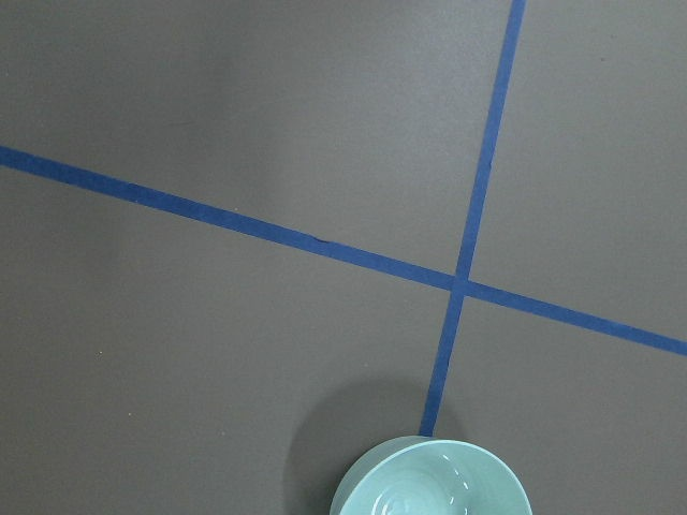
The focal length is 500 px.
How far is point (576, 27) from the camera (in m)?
0.349
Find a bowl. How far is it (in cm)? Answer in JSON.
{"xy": [411, 474], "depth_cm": 30.4}
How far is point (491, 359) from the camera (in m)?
0.326
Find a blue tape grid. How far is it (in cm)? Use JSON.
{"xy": [458, 283], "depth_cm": 32.2}
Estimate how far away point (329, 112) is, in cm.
30.4
